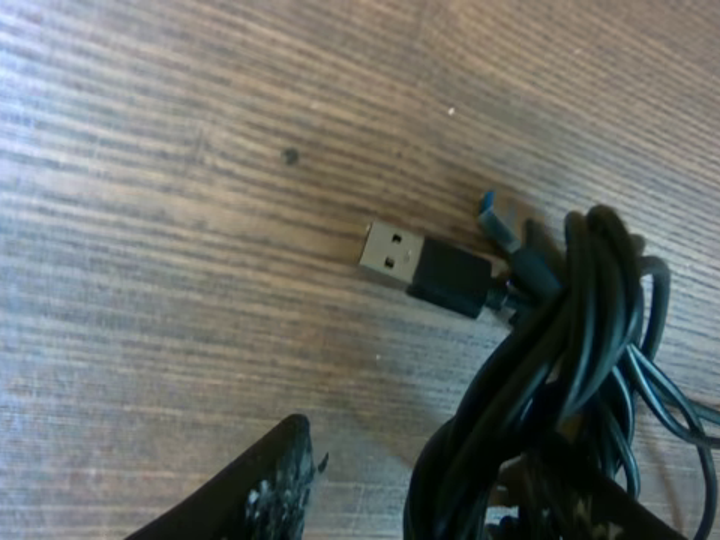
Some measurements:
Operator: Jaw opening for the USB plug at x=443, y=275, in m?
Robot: 0.014 m.
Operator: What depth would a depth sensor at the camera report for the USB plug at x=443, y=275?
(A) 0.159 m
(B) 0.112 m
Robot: B
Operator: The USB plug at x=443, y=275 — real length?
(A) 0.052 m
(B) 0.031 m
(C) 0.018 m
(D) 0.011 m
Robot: B
